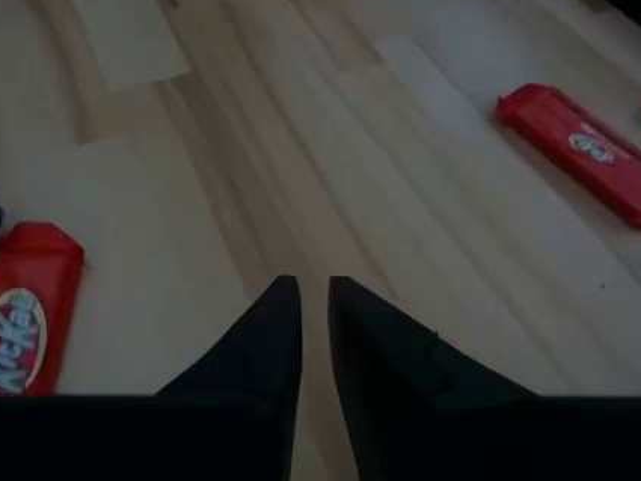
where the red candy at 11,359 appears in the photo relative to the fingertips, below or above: below
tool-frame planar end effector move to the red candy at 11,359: 9.6 cm to the left, 4.5 cm down
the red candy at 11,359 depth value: 16.0 cm
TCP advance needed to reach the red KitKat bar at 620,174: 10.9 cm
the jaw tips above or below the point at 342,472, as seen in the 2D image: above
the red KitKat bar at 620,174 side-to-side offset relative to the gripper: 14.1 cm to the right
